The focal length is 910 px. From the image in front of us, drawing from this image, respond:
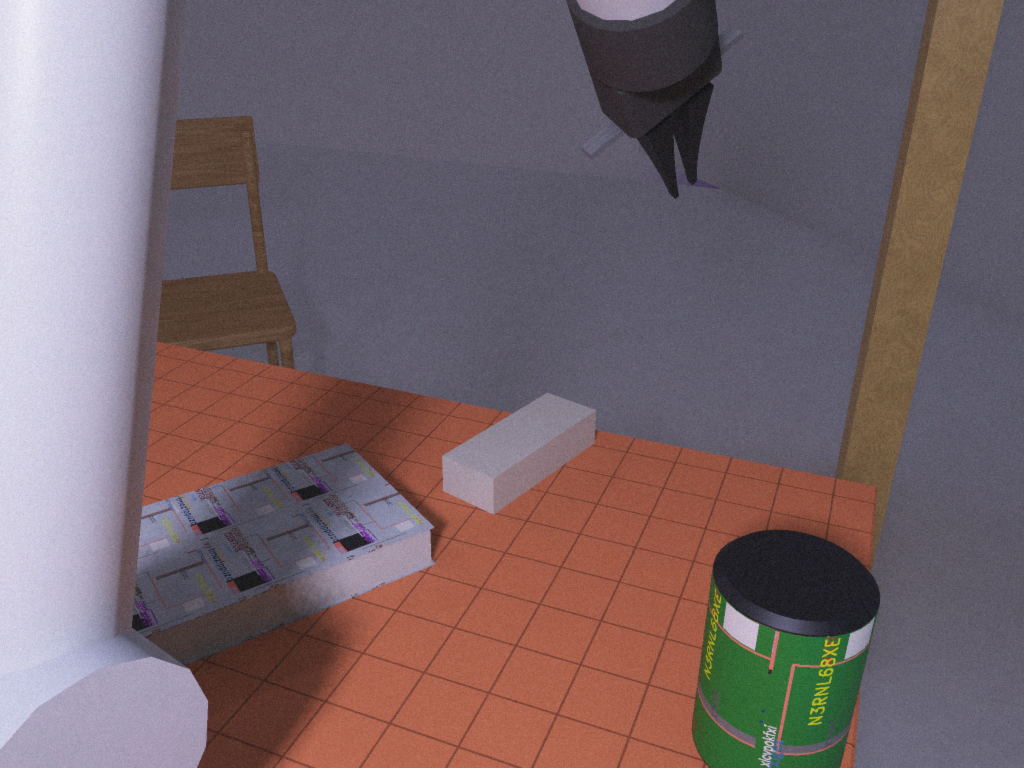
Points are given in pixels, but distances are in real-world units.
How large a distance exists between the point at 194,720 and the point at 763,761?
0.838 ft

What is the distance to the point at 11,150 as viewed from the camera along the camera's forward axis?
244 millimetres

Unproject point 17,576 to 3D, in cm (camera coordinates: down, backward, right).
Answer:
(5.8, -27.5, -15.0)

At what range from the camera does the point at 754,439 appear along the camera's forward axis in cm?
251.3

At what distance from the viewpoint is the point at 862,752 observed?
5.111 feet

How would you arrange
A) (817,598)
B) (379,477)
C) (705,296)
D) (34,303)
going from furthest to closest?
(705,296) → (379,477) → (817,598) → (34,303)

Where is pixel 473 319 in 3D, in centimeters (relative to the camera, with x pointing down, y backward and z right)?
(-23.2, -326.7, -13.9)

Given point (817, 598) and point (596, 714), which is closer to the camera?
point (817, 598)

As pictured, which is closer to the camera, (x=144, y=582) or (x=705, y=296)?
(x=144, y=582)

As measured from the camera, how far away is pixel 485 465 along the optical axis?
2.119ft

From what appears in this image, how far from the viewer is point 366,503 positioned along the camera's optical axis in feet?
1.977

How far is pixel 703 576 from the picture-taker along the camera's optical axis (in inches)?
23.01

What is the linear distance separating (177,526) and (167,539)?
1.4 cm

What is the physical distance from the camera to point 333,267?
12.316ft

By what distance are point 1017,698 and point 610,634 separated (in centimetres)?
149.5

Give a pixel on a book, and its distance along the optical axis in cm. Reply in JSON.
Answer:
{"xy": [270, 551], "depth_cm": 55.6}

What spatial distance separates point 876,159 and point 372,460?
3.670m

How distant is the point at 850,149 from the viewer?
3966mm

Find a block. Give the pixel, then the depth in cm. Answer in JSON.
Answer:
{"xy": [518, 452], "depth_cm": 66.2}
